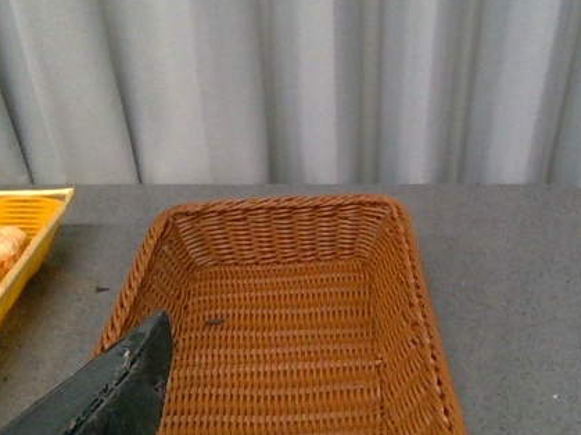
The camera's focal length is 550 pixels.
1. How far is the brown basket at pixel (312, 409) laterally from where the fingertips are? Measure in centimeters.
The sideways correction needed to align the end effector with the brown basket is 3.1 cm to the left.
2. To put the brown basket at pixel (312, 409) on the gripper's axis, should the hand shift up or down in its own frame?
In the gripper frame, the vertical direction toward the brown basket at pixel (312, 409) is down.
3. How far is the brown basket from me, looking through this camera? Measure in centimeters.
The camera is separated from the brown basket by 40.4 cm.
